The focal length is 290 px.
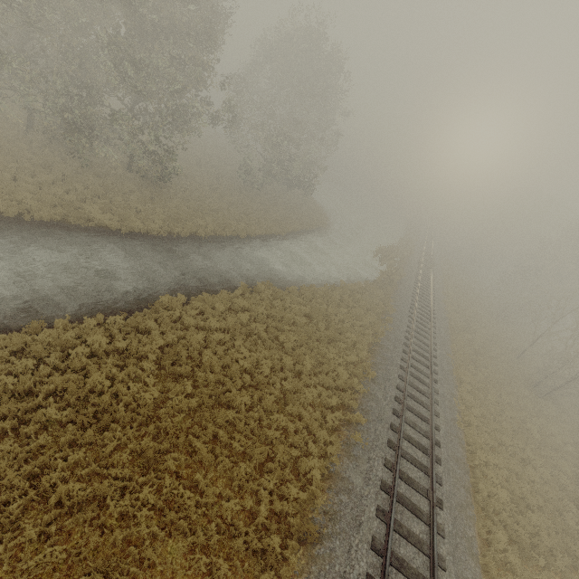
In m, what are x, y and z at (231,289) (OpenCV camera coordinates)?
(-3.53, 0.03, 17.50)

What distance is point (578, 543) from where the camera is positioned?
12.6 meters

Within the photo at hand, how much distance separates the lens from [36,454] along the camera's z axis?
767 cm

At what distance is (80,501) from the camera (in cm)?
730

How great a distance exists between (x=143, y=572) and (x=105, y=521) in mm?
1532

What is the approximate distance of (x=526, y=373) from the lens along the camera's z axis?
25.7 metres

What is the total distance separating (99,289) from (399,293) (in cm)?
2427

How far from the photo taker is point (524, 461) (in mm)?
16078

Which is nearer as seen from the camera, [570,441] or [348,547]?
[348,547]

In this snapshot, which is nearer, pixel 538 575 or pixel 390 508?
pixel 390 508

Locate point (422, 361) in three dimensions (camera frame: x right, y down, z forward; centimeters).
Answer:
(869, 469, 1886)

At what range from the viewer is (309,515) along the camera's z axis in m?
9.09

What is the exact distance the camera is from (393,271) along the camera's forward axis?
29438 millimetres

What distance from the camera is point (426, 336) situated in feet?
73.5

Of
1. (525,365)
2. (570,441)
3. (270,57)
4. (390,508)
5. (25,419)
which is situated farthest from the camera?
(270,57)

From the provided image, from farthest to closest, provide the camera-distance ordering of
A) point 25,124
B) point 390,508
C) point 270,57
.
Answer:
point 270,57 > point 25,124 > point 390,508

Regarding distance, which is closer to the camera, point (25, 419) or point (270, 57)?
point (25, 419)

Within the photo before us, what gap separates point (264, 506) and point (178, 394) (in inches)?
180

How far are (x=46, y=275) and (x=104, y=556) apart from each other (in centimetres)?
1119

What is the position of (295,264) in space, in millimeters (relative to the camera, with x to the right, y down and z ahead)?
(501, -2119, 24656)
